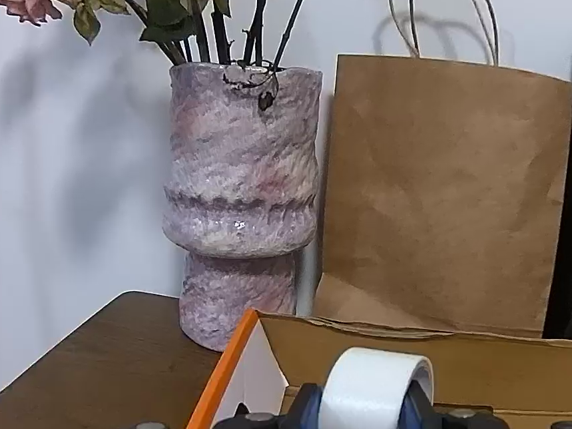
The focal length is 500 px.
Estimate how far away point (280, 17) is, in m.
0.422
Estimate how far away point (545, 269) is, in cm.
40.1
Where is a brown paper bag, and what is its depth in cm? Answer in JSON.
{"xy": [447, 158], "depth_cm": 39.3}
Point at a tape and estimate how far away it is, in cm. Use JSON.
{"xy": [365, 387], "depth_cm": 13.7}
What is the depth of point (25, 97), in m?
0.477
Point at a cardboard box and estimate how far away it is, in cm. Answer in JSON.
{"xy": [536, 384], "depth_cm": 36.9}
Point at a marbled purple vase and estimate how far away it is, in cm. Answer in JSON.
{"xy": [240, 192], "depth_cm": 35.3}
